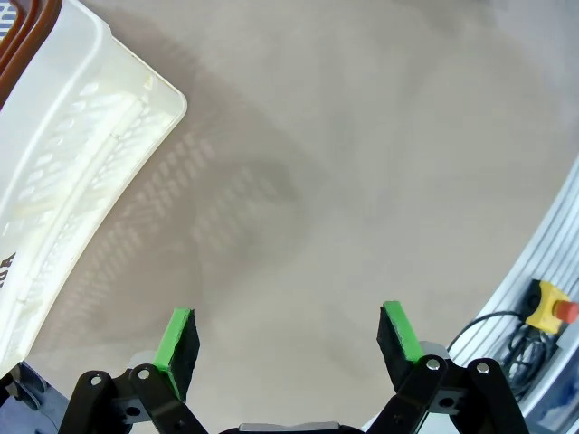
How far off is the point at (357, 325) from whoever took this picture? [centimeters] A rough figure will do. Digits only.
31
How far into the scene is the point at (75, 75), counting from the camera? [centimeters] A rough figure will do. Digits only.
10
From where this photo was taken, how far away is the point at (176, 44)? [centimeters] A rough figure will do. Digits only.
25
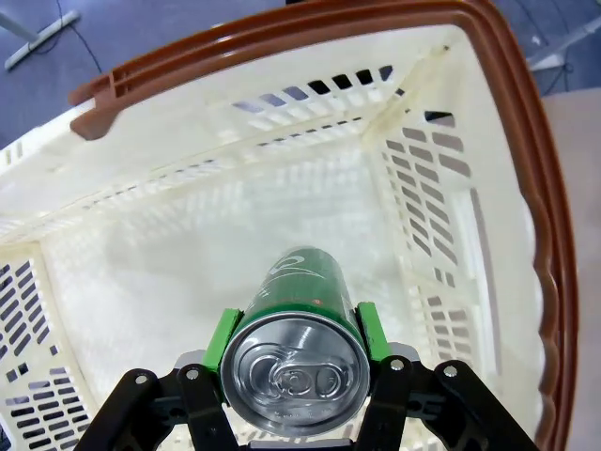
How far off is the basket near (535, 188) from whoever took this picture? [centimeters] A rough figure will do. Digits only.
9
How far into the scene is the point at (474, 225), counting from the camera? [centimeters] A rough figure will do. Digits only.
15
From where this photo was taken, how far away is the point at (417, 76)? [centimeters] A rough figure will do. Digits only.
15
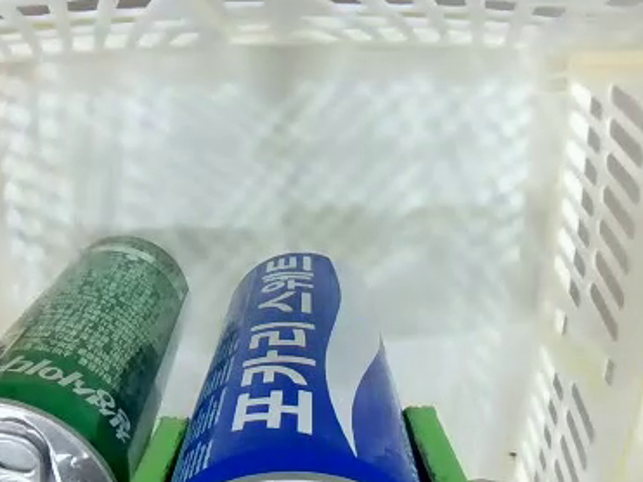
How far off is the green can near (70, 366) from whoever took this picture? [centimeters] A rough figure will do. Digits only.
15
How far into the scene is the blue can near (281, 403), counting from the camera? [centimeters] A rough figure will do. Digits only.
12
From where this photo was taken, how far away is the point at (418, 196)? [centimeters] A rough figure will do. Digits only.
24
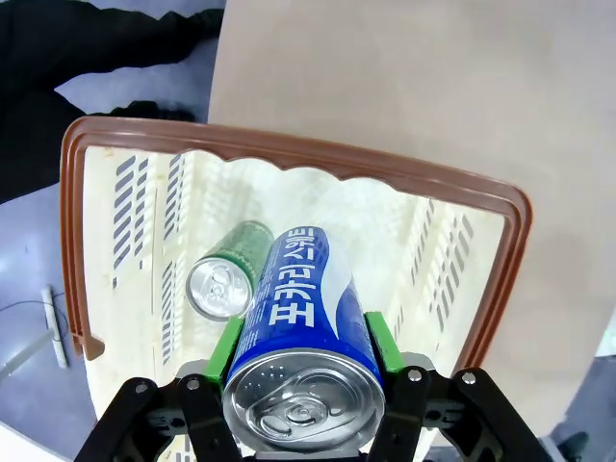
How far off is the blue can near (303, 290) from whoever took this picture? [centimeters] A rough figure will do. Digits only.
13
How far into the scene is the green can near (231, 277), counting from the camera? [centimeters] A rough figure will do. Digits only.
25
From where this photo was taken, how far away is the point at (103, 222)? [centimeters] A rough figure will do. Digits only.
20
